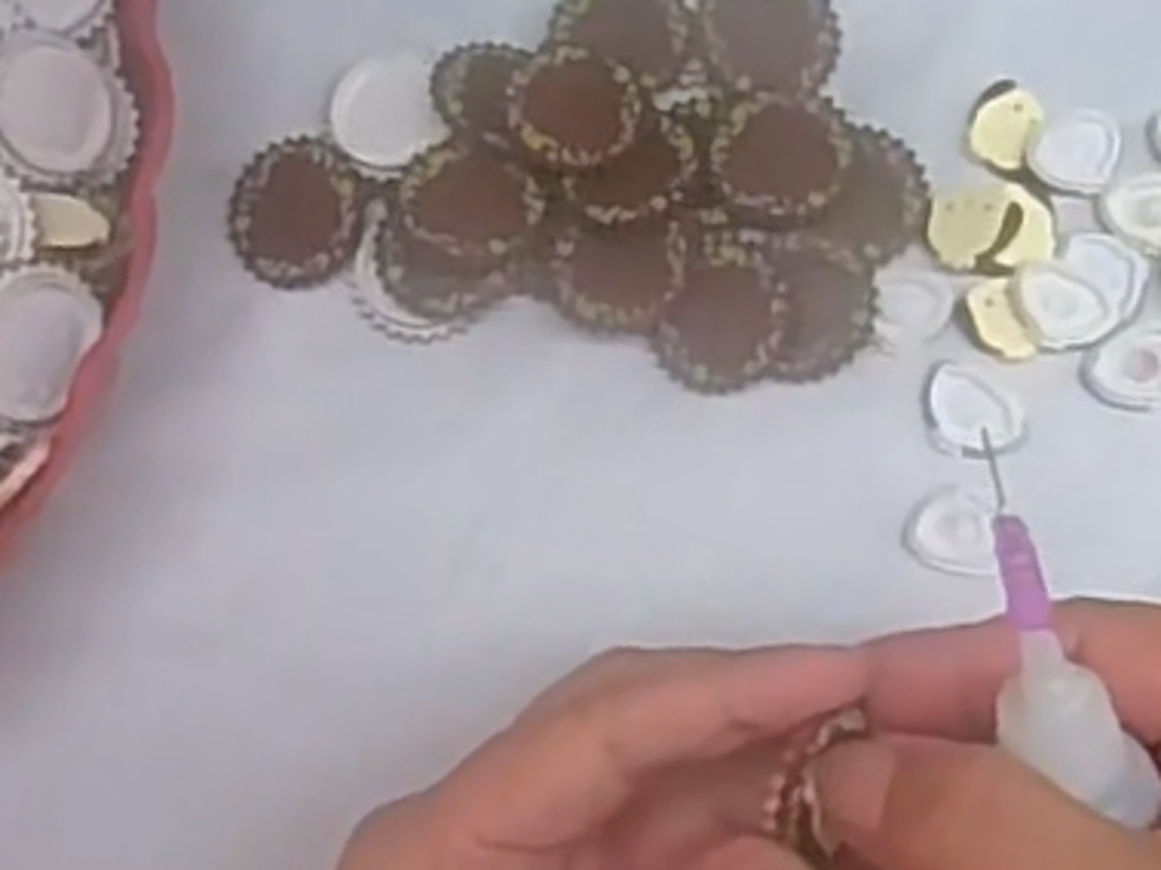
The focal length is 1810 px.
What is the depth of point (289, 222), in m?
0.343
